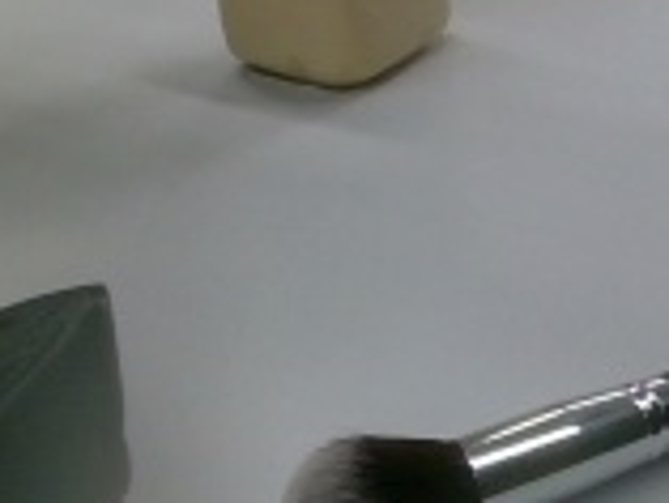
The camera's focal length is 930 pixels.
quick check: the point at (645, 57) or the point at (445, 215) closer to cam? -> point at (445, 215)
How far away from the viewer does the point at (394, 185) sit, in mm? Leave out the unit. -> 319
I want the depth gap: how far behind the point at (347, 488) is the point at (628, 343), in mm? Leave out the unit. -> 54
Judge whether the point at (202, 23) lies more than 1000 mm away from the camera. -> nope
distance camera the point at (2, 95)
(Unit: mm) Leave out the unit. -> 431
